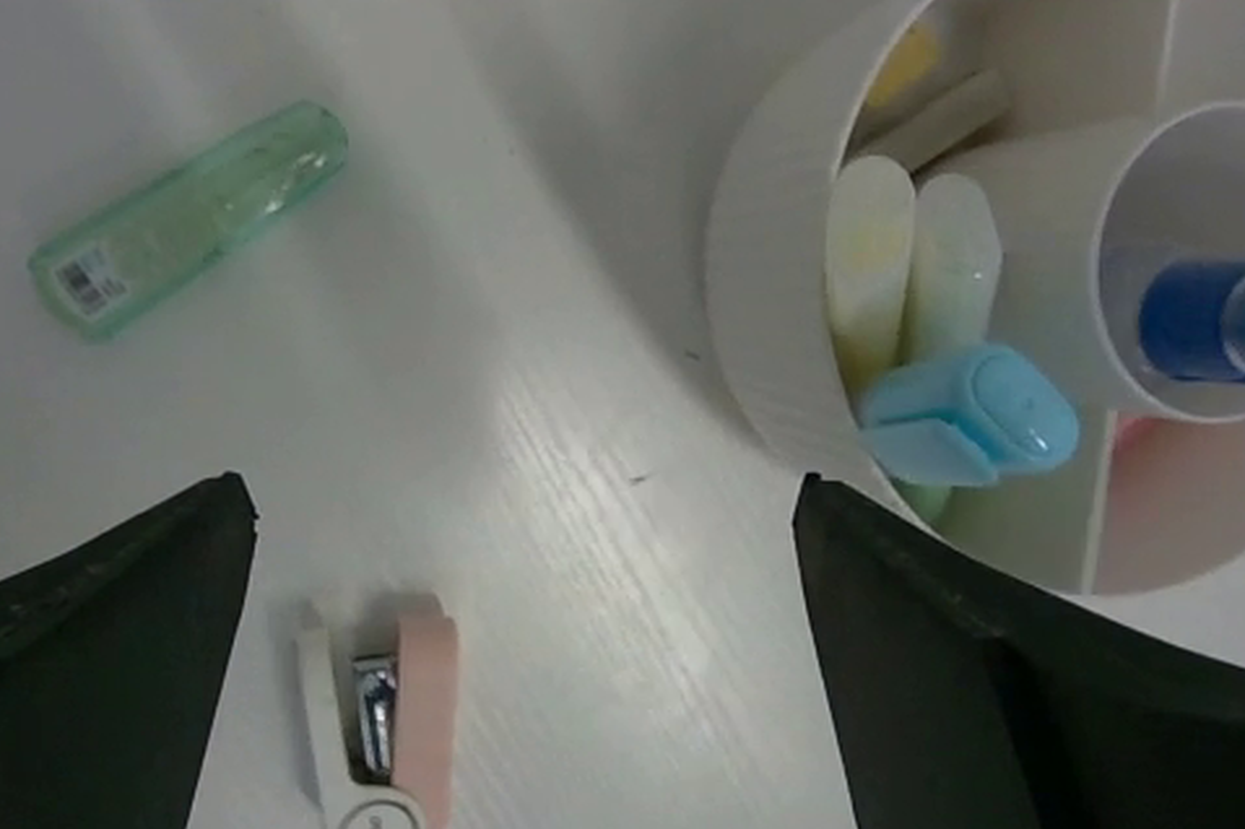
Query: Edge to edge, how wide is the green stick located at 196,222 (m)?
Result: Approximately 0.025 meters
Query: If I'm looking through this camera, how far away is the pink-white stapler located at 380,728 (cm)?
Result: Approximately 26.8 centimeters
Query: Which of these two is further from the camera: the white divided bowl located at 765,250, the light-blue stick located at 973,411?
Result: The white divided bowl
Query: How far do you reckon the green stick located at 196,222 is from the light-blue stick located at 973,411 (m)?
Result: Approximately 0.188 meters
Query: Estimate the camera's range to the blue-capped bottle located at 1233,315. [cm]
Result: Approximately 17.3 centimeters
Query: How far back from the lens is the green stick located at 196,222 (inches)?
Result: Approximately 10.0 inches
